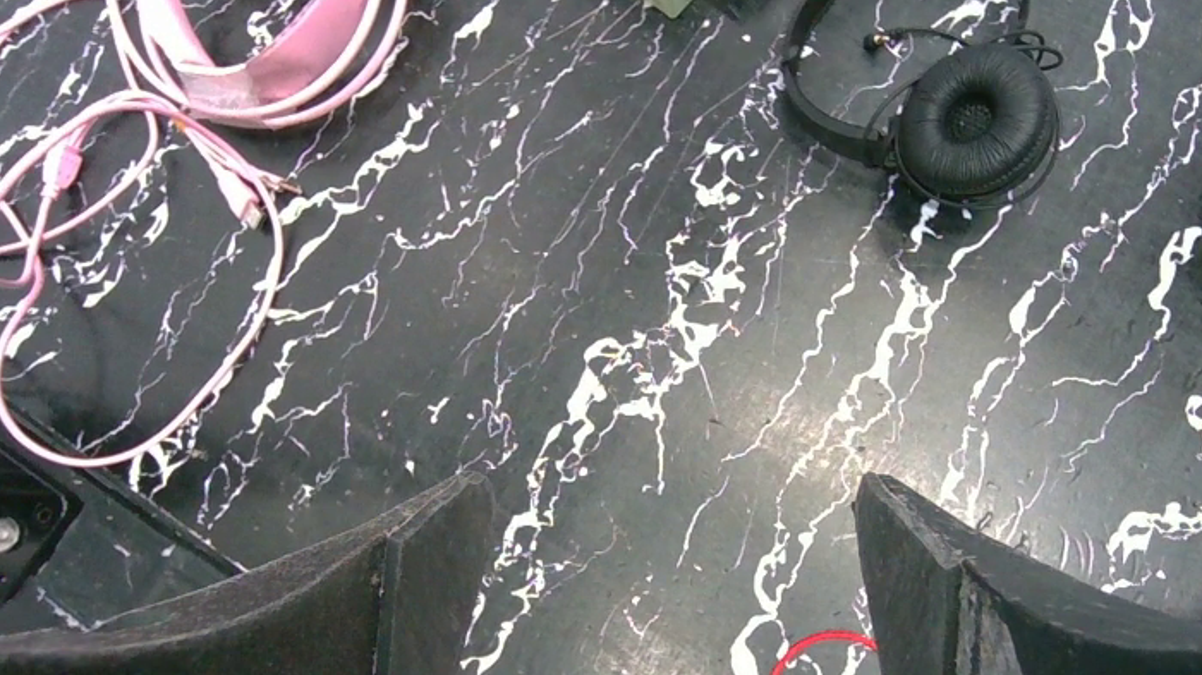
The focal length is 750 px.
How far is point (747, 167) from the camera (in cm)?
42.7
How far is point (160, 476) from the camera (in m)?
0.424
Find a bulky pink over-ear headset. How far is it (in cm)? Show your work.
Position in the image: (275, 91)
Opposite edges: (194, 30), (194, 419)
Size in pixels = 419 - 30 = 389 px
Actual size: about 23.8 cm
Distance = focal length * actual size / size in pixels = 750 * 23.8 / 389 = 45.9 cm
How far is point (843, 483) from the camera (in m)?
0.388
